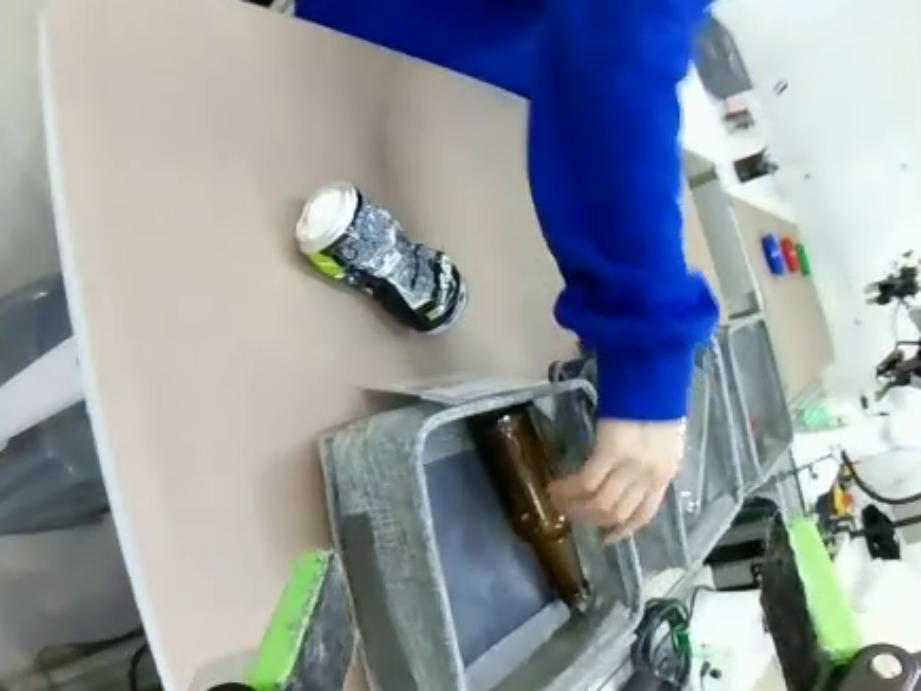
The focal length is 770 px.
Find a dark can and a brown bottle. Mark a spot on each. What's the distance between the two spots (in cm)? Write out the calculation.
Dark can: pixel (352, 238), depth: about 49.8 cm
Brown bottle: pixel (507, 435), depth: about 58.1 cm
Difference in the image plane: about 17.7 cm
Depth difference = 58.1 - 49.8 = 8.3 cm
Straight-line distance = sqrt(difference in the image plane^2 + depth difference^2) = sqrt(17.7^2 + 8.3^2) = 19.5 cm
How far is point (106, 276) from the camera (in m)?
0.40
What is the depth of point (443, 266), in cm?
56.5
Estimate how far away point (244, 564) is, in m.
0.42
